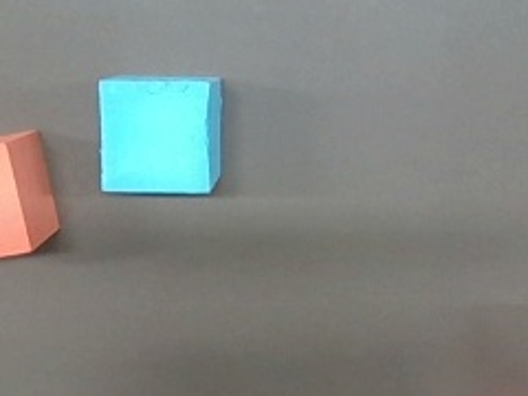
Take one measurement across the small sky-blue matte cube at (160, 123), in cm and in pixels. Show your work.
Actual span ≈ 6.1 cm
Edge pixels: (160, 78), (160, 192)
Apparent span = 192 − 78 = 114 px
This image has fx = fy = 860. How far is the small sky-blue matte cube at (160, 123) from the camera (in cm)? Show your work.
Depth = focal length × actual span ÷ apparent span = 860 × 6.1 ÷ 114 = 46.0 cm
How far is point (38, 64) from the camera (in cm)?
50.6
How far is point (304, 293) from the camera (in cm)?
53.9
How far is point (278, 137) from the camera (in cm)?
51.4
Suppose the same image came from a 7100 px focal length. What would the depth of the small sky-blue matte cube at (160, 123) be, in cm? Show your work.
Depth = focal length × actual span ÷ apparent span = 7100 × 6.1 ÷ 114 = 379.9 cm
